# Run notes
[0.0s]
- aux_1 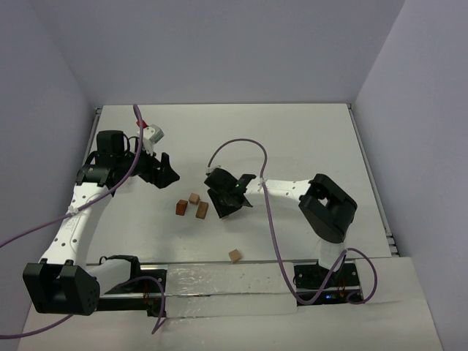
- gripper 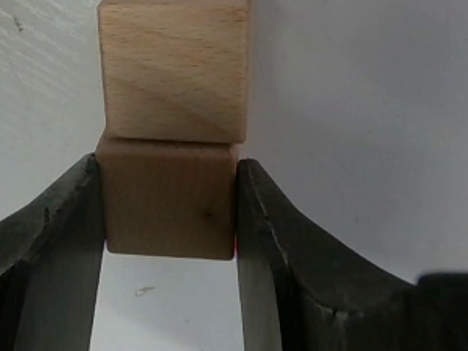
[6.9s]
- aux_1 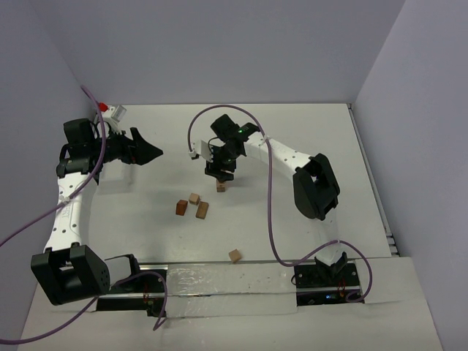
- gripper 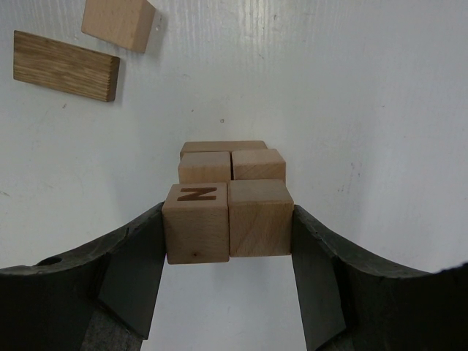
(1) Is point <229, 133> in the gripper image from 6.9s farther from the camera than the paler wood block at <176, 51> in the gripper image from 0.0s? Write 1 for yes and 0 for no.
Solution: 1
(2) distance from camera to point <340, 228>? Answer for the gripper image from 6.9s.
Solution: 9.8 inches
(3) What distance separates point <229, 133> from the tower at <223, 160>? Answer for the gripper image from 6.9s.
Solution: 2.1 inches
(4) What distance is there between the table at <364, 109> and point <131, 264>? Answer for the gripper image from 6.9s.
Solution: 7.6 inches
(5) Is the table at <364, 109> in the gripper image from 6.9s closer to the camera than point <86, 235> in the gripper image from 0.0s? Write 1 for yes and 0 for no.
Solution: 0
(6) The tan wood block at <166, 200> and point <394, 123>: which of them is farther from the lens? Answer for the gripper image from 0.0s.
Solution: point <394, 123>
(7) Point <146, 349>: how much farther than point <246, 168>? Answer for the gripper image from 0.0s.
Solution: 2.7 inches
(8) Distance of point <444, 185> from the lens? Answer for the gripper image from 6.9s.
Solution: 9.5 inches
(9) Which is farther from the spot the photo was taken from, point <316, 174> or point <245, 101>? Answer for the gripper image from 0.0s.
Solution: point <316, 174>
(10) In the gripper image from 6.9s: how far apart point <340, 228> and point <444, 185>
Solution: 3.7 inches
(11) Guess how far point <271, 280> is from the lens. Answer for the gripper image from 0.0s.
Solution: 3.2 inches
